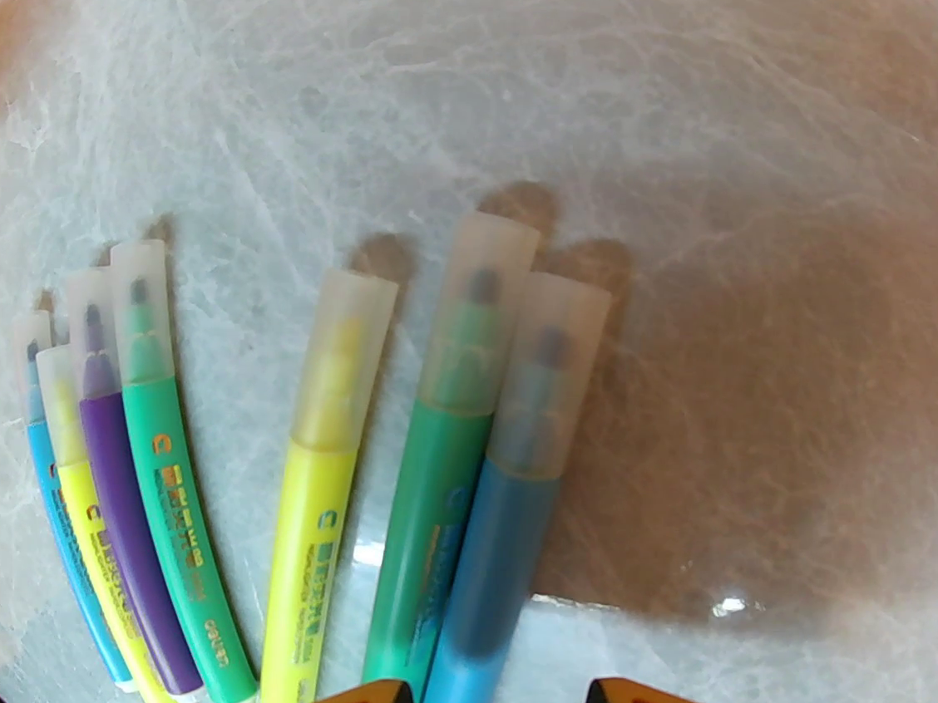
From the camera's view, to reach the green pen at [137, 264], which way must the blue pen at [563, 314] travel horizontally?
a. right b. left
b.
Toward the yellow pen at [356, 305]: must the green pen at [137, 264] shift left or right in the frame?
a. left b. right
b.
Along the gripper's pointing axis, does a displacement of 10 cm leave the fingertips short of the plane level with the green pen at [137, 264]?
a. Yes b. No
b.
